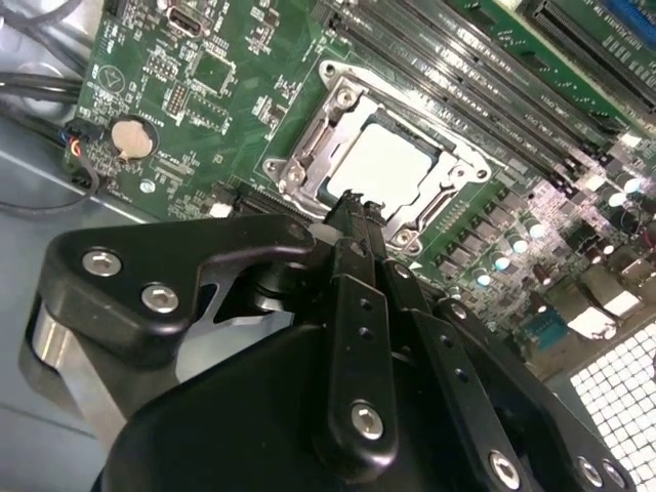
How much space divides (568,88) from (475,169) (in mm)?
53

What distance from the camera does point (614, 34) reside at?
17.4 cm

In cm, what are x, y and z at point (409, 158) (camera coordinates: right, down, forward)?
(4.1, -4.2, 19.9)

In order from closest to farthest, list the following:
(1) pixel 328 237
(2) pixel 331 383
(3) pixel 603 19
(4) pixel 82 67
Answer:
(2) pixel 331 383 < (1) pixel 328 237 < (3) pixel 603 19 < (4) pixel 82 67

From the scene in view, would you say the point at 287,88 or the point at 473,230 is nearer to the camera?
the point at 287,88

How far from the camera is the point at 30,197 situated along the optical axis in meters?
0.195

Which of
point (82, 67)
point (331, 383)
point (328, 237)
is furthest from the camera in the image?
point (82, 67)

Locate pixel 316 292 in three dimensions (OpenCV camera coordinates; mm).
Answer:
(-3, 14, 114)

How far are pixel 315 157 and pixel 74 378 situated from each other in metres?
0.153

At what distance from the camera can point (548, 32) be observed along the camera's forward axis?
0.552 feet

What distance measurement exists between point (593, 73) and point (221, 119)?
171 millimetres

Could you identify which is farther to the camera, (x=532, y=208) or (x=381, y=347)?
(x=532, y=208)

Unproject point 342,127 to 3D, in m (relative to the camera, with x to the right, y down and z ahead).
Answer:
(0.008, -0.055, 0.192)

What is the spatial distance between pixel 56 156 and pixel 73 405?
0.631 ft

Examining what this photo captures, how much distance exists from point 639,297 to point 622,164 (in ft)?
0.245

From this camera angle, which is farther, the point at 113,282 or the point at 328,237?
the point at 328,237

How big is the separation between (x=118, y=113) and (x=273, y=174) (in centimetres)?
8.1

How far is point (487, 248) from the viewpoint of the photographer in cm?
23.6

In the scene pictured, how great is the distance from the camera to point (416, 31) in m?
0.173

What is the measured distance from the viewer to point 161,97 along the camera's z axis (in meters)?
0.194

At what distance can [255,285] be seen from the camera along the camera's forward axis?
0.107 m

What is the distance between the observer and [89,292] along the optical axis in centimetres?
6.4

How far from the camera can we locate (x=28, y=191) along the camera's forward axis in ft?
0.647
